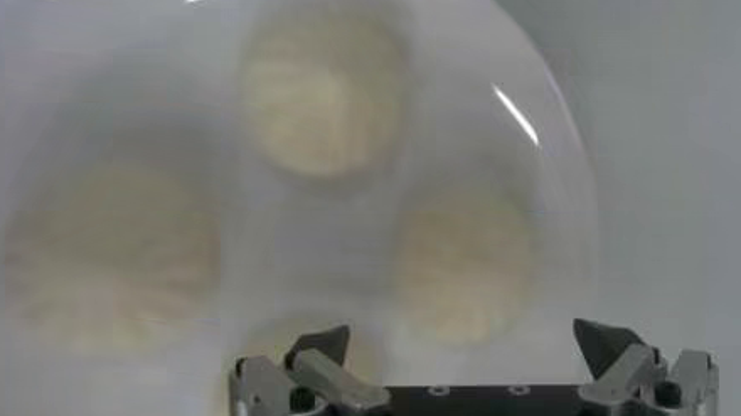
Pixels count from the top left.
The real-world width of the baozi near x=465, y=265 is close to 3.1 inches.
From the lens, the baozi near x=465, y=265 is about 11.9 inches away.
